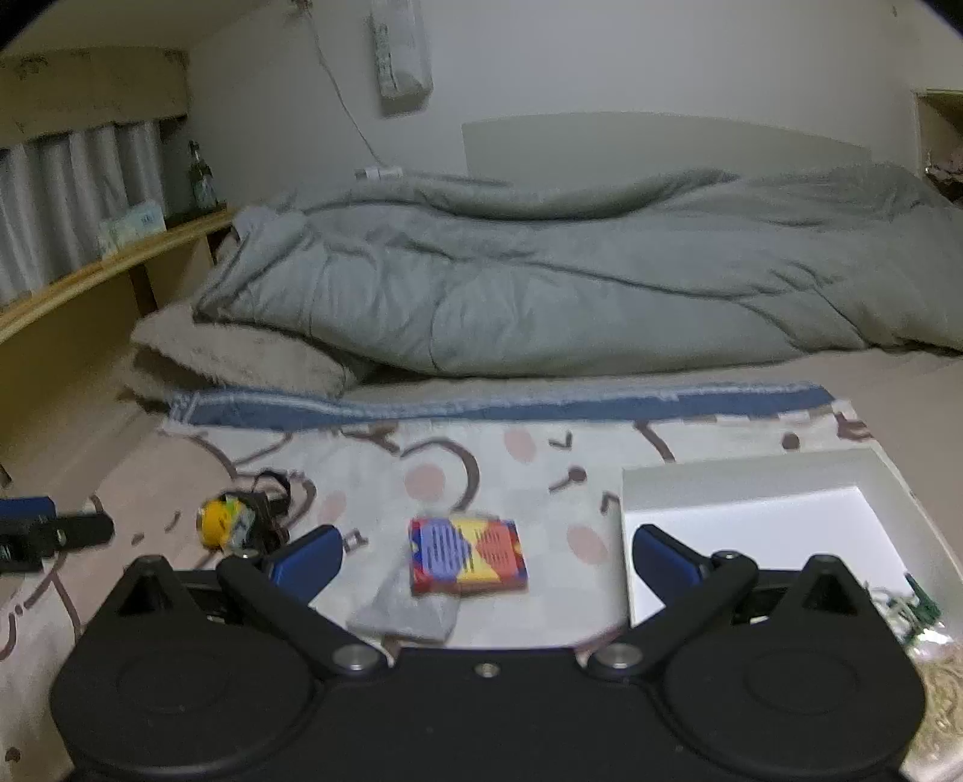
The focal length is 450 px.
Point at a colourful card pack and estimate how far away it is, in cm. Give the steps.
Position in the image: (459, 555)
Endpoints: (411, 556), (521, 553)
Span in the image = √((521 - 411)² + (556 - 553)²) = 110 px
Physical span ≈ 8.8 cm
Distance = focal length × physical span / span in the image = 450 × 8.8 / 110 = 36.0 cm
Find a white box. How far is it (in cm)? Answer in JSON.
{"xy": [783, 509], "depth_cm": 34.4}
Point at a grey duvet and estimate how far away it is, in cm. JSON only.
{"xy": [690, 270], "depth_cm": 60.2}
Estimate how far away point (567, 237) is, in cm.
70.1
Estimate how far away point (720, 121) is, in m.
0.831
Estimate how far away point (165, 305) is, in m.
0.933
